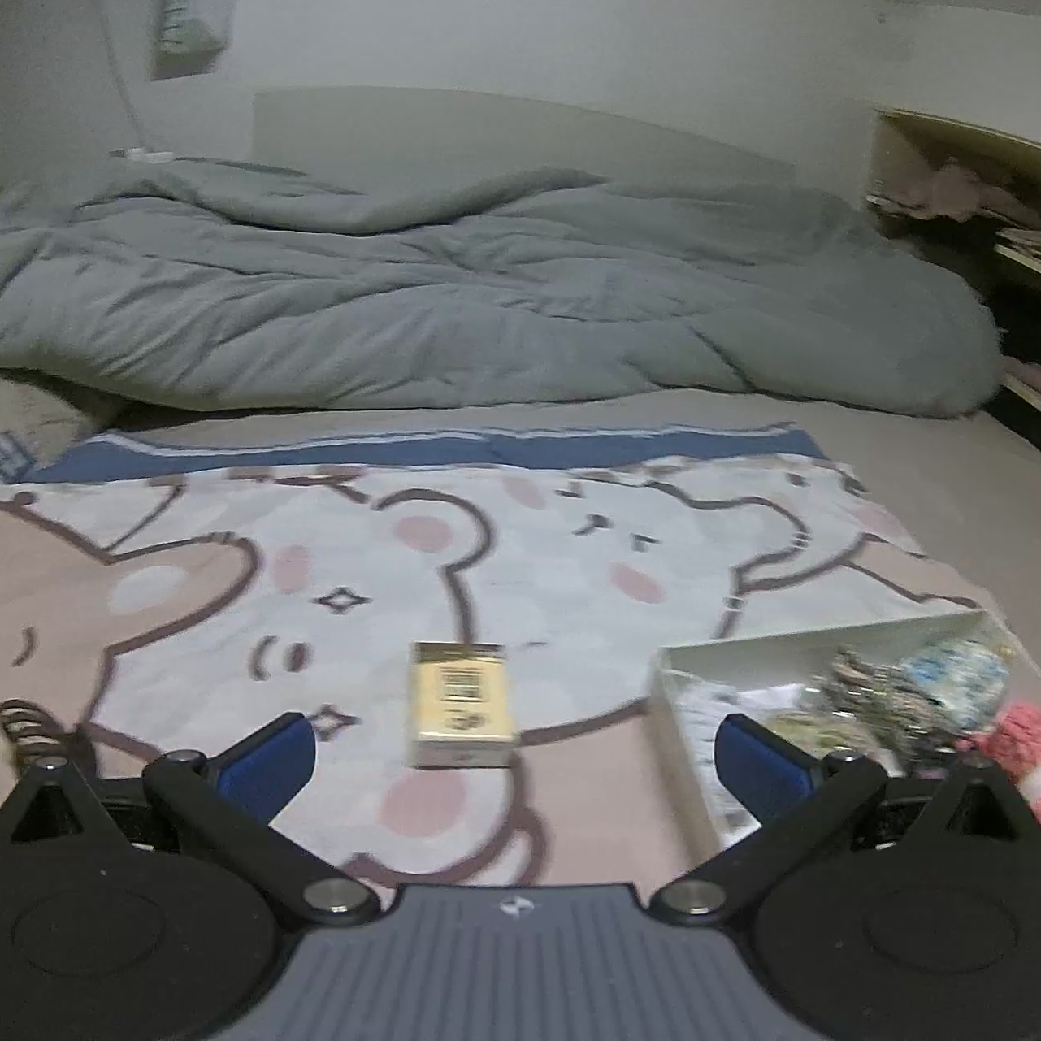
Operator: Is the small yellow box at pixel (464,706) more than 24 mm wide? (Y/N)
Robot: Y
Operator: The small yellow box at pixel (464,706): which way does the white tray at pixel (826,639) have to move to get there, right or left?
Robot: left
